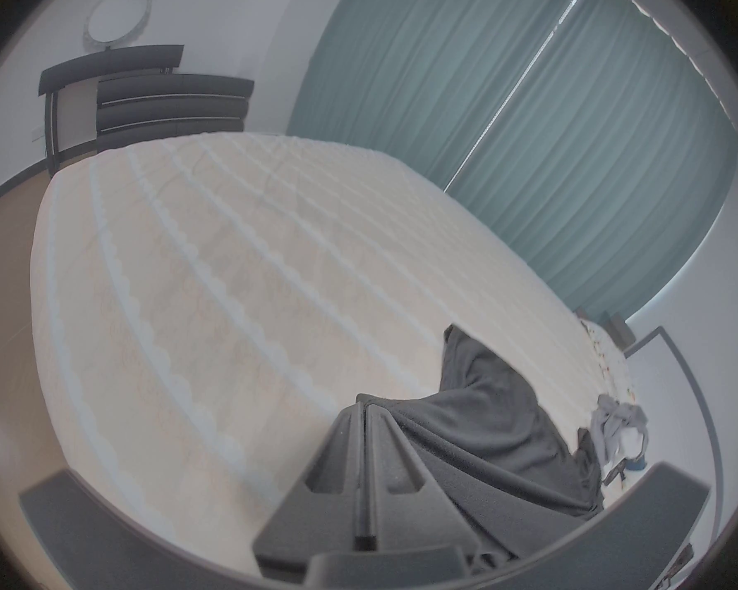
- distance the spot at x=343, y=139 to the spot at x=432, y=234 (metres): 1.628
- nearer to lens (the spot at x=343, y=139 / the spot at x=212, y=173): spot at x=212, y=173
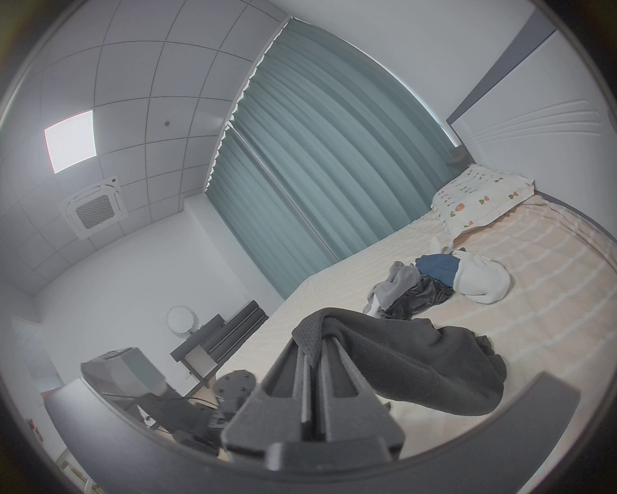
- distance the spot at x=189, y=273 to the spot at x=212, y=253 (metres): 0.585
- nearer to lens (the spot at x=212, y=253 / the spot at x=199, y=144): spot at x=199, y=144
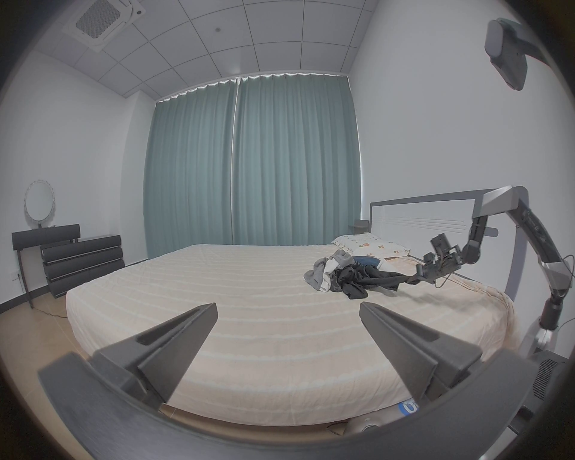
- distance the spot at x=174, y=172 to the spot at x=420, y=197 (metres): 2.892
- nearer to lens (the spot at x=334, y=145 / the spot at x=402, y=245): spot at x=402, y=245
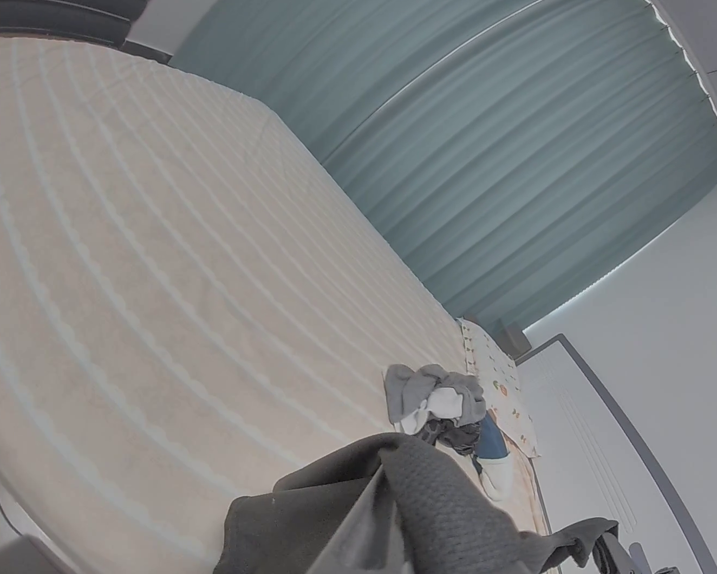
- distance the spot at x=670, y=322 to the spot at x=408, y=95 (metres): 1.845
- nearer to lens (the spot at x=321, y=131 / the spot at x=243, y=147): spot at x=243, y=147
